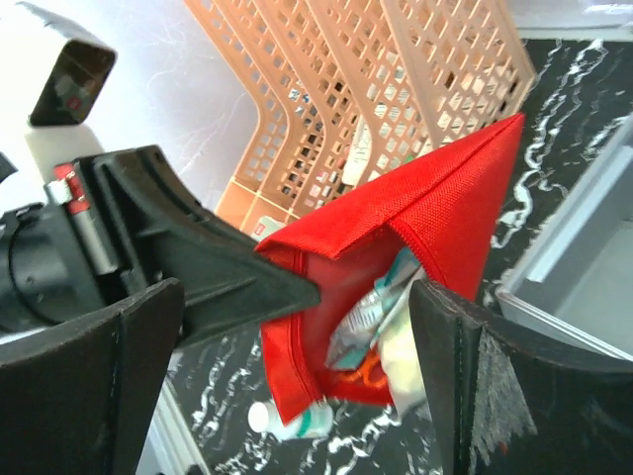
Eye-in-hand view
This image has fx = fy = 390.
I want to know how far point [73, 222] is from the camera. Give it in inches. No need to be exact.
Approx. 7 inches.
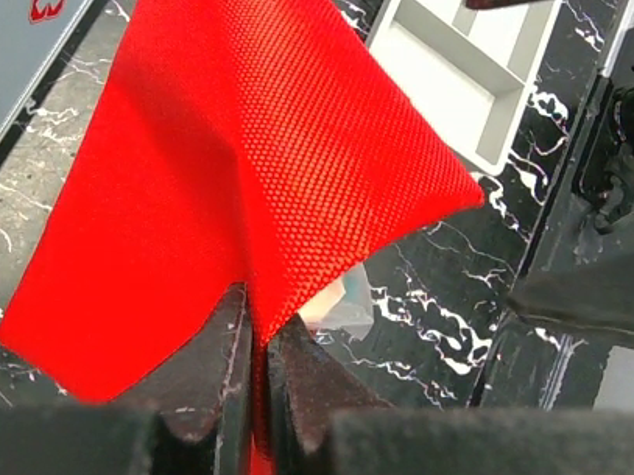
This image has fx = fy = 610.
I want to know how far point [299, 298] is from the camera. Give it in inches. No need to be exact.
Approx. 4 inches.
